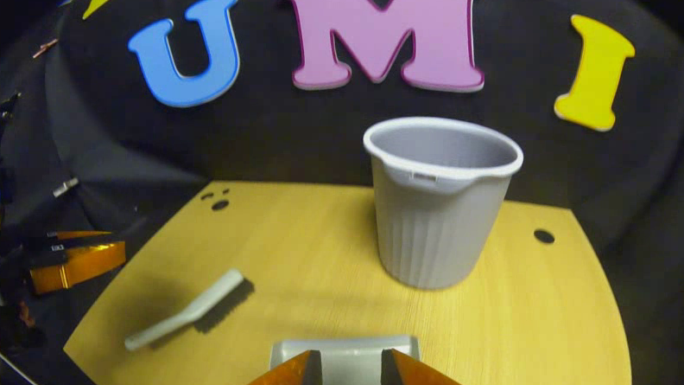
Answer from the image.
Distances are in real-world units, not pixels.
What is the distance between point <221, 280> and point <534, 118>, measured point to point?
0.669 m.
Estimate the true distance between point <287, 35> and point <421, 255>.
0.488 m.
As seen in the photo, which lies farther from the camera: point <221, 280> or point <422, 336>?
Point <221, 280>.
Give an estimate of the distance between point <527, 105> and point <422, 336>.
0.500 m.
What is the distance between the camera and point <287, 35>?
0.423 m.
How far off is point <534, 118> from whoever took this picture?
0.426 m.
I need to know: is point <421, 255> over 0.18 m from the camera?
Yes.
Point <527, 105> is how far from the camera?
0.413 m.
